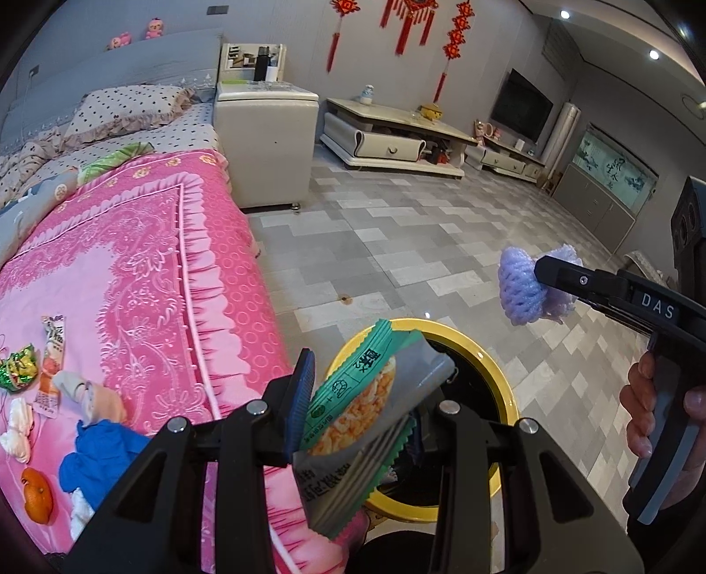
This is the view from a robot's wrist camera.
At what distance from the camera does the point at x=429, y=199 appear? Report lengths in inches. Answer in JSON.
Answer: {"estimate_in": 72.3}
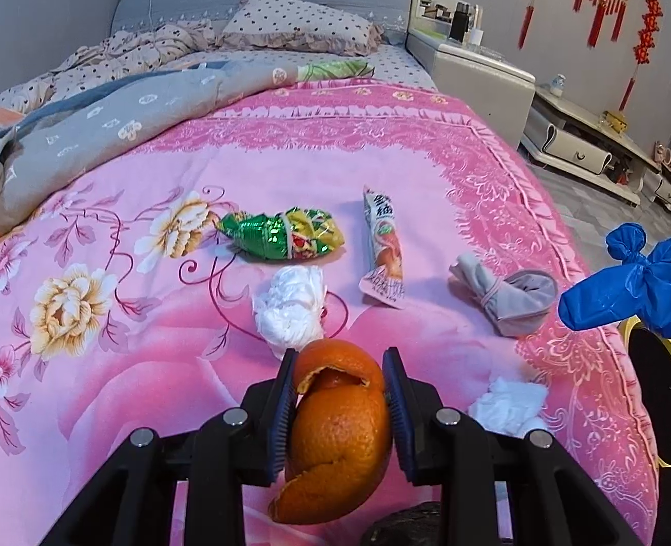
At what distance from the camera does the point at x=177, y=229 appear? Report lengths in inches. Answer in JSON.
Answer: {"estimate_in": 11.4}
